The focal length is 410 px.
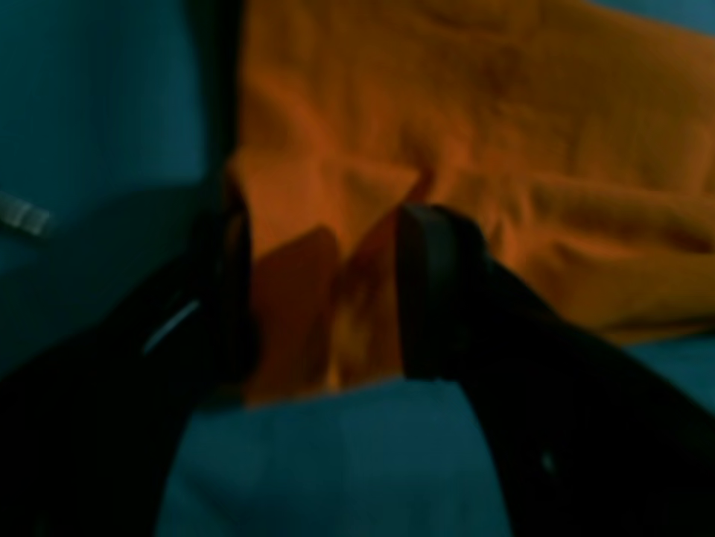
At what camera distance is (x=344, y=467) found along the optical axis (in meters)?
0.143

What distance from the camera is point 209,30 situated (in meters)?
0.137

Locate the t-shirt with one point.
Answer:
[528,150]

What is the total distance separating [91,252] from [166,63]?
2.63 inches

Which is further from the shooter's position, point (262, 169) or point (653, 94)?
point (653, 94)

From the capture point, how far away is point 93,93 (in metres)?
0.127

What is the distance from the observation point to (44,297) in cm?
12.0

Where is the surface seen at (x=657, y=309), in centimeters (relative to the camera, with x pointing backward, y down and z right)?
(-16.5, 1.7, 12.0)

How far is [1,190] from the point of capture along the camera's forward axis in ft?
0.389

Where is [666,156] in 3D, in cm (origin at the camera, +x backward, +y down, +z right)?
(-17.5, -4.8, 13.1)

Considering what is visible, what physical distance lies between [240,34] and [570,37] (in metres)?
0.128

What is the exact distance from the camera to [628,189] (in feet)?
0.552

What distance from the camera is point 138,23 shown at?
0.131 metres

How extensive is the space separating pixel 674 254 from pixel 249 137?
17.8 centimetres

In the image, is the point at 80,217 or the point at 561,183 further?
the point at 561,183

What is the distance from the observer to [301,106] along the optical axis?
0.137m

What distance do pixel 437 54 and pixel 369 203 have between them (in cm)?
6.5

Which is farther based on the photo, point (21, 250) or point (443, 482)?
point (443, 482)
